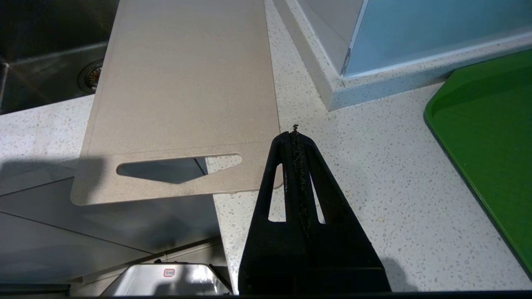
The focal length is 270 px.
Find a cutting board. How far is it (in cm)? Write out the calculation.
Pixel: (185, 105)
Edges: (94, 102), (275, 102)
Apparent size = 275 − 94 = 181 px
Physical size ≈ 24.8 cm
Depth = focal length × physical size / apparent size = 270 × 24.8 / 181 = 37.0 cm
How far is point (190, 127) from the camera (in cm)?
34.2
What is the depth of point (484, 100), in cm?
35.3
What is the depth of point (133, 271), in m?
0.874
